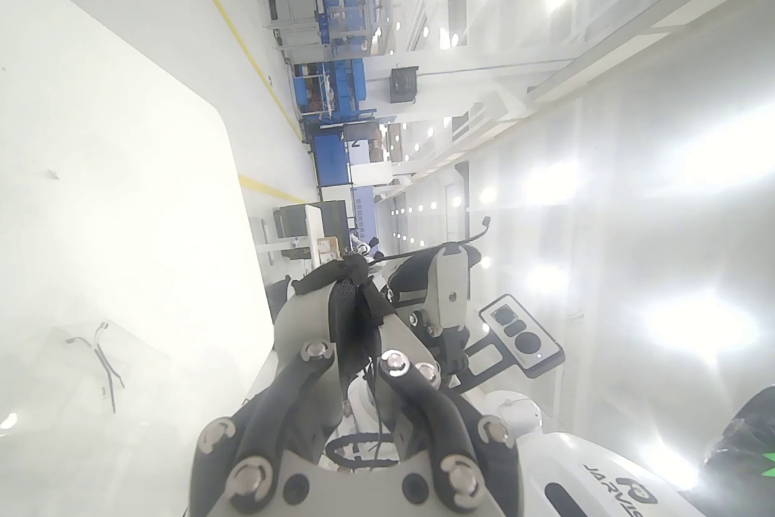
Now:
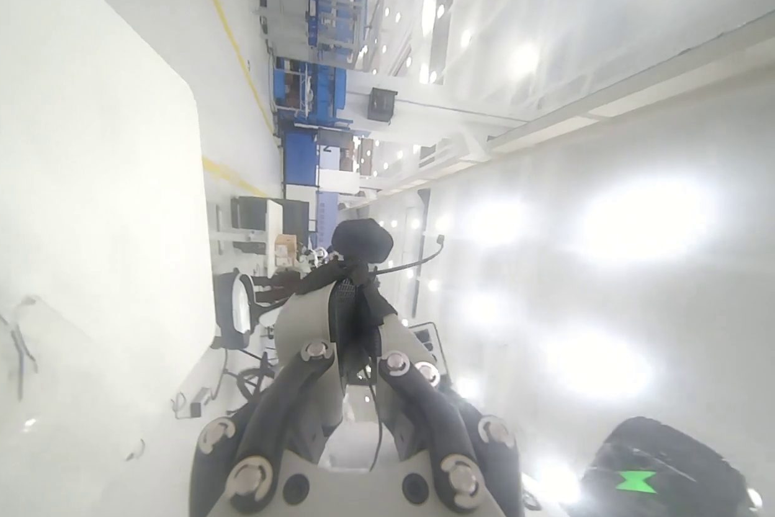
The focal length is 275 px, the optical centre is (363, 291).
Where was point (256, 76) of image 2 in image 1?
[278, 89]
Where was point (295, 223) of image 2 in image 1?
[334, 223]
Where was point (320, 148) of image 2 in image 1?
[348, 145]
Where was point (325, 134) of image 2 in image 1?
[351, 129]
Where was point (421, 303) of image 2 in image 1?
[475, 283]
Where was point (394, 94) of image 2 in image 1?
[415, 69]
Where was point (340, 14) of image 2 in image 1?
[348, 3]
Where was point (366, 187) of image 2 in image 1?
[399, 173]
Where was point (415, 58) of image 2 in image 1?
[432, 25]
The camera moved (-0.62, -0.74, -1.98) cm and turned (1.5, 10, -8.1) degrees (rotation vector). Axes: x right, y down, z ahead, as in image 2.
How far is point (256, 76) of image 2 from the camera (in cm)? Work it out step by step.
Same point in image 1: (278, 89)
Lens distortion: small
Without the rotation = (278, 89) rotated by (-1.5, -10, 8.1) degrees = (256, 74)
Disparity in y = 74 - 76 = -2 px, too small to triangulate
Depth by eye: about 386.1 cm
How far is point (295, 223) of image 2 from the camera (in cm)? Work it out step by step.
Same point in image 1: (334, 223)
Lens distortion: small
Without the rotation = (334, 223) rotated by (-1.5, -10, 8.1) degrees = (294, 222)
Disparity in x = 294 - 295 = -1 px, too small to triangulate
Depth by eye: about 309.1 cm
